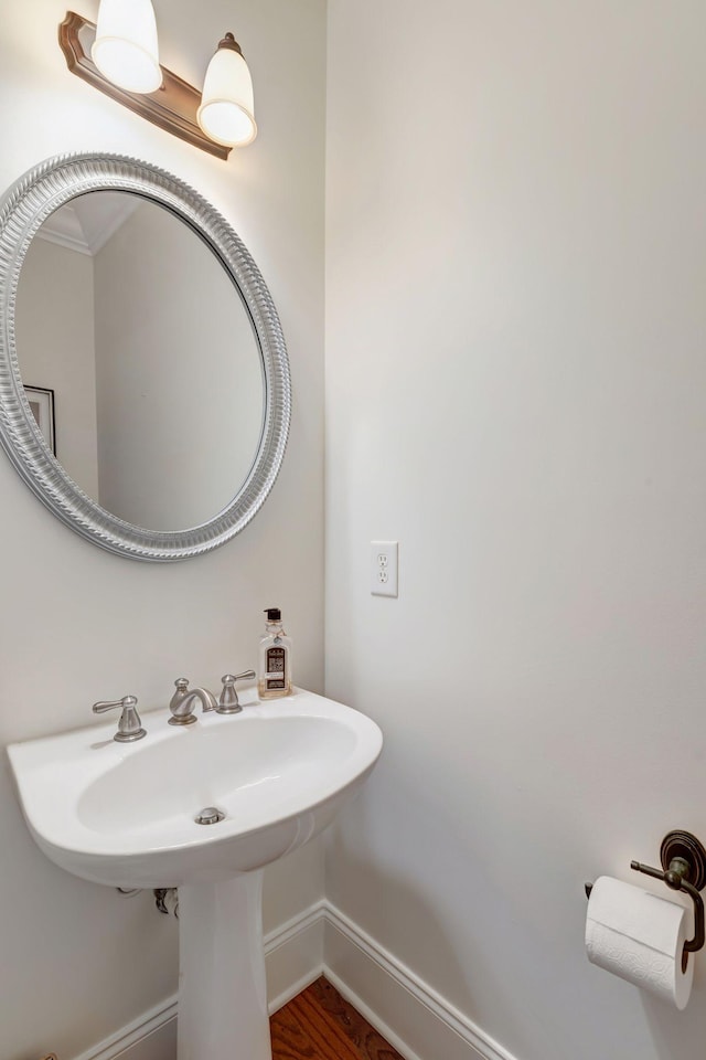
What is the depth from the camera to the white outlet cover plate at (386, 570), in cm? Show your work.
Edge pixels: (385, 541), (384, 597)
Physical size across the view ≈ 12.8 cm
Size in pixels = sqrt((385 - 384)^2 + (597 - 541)^2) = 56 px
Focal length ≈ 490 px
Distance from the camera = focal length * physical size / size in pixels = 490 * 12.8 / 56 = 112.0 cm
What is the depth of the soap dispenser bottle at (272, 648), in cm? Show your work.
Edge pixels: (270, 608), (275, 698)
Physical size across the view ≈ 19.5 cm
Size in pixels = sqrt((275 - 270)^2 + (698 - 608)^2) = 90 px
Distance from the camera = focal length * physical size / size in pixels = 490 * 19.5 / 90 = 106.2 cm
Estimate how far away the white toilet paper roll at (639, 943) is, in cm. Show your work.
Edge pixels: (586, 909), (693, 968)
Physical size across the view ≈ 16.4 cm
Size in pixels = sqrt((693 - 586)^2 + (968 - 909)^2) = 122 px
Distance from the camera = focal length * physical size / size in pixels = 490 * 16.4 / 122 = 65.9 cm
